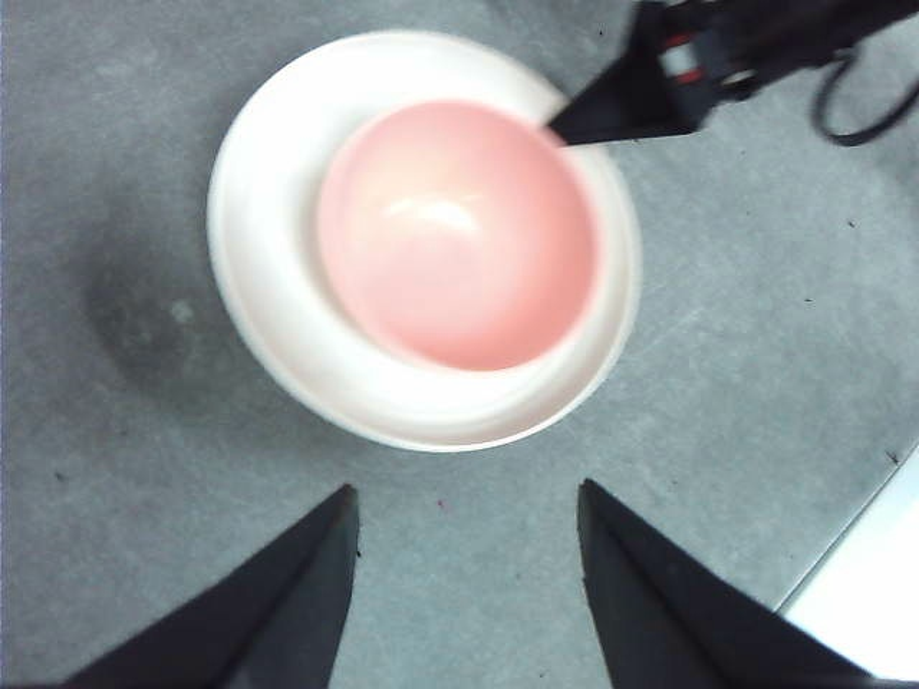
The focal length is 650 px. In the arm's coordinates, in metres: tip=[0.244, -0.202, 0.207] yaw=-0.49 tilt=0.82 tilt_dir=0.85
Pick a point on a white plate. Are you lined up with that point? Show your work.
White plate: pixel (279, 147)
Where the gripper would land if lowered vertically: (371, 587)
Offset right in the picture ≈ -0.059 m
Offset up in the picture ≈ 0.185 m
Picture right, in the arm's axes = (cos(yaw), sin(yaw)) = (cos(-0.49), sin(-0.49)) = (0.882, -0.471)
Picture up, in the arm's axes = (-sin(yaw), cos(yaw)) = (0.471, 0.882)
Move = offset right × picture right + offset up × picture up = -0.059 × (0.882, -0.471) + 0.185 × (0.471, 0.882) = (0.035, 0.191) m
Goal = tip + move = (0.244, -0.202) + (0.035, 0.191) = (0.279, -0.011) m
Length of the move = √(0.035² + 0.191²) = 0.194 m
Lined up (within 0.02 m)? 0.194 ≥ 0.02, so no
